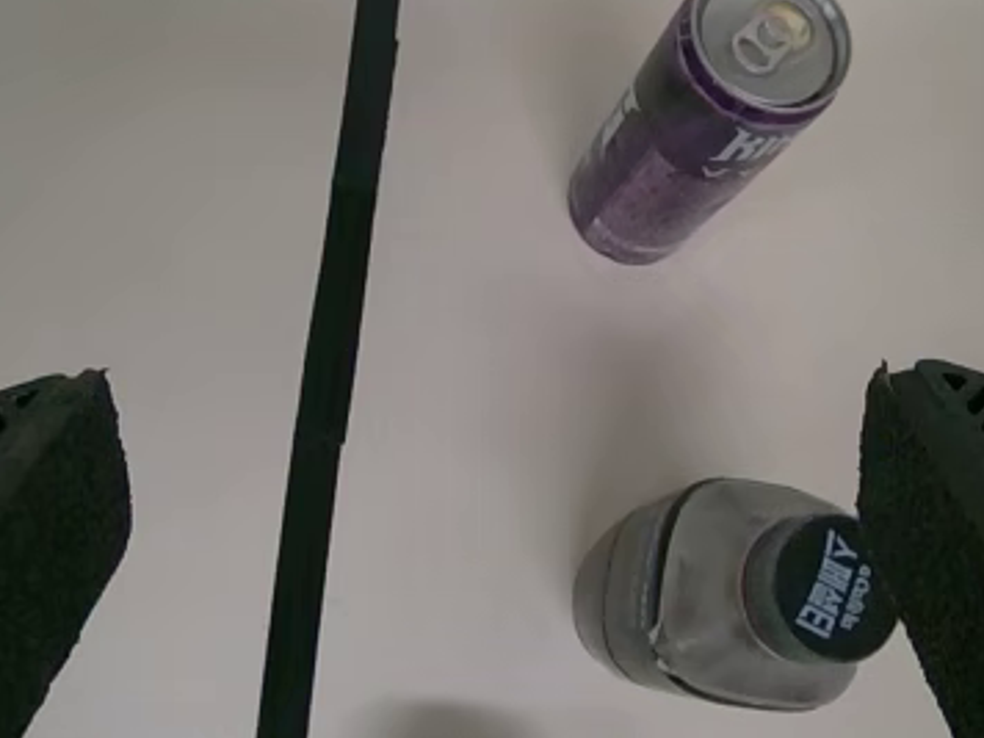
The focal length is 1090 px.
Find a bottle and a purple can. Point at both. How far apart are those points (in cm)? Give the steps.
Bottle: pixel (731, 592), depth ~ 30.5 cm
Purple can: pixel (750, 59), depth ~ 33.7 cm
Gap in the image plane ~ 15.8 cm
Depth gap = 33.7 - 30.5 = 3.2 cm
Distance = sqrt(gap in the image plane**2 + depth gap**2) = sqrt(15.8**2 + 3.2**2) = 16.1 cm
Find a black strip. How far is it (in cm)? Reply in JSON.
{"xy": [333, 344], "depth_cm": 43.3}
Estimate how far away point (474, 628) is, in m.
0.419
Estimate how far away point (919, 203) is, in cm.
51.9
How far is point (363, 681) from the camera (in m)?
0.405
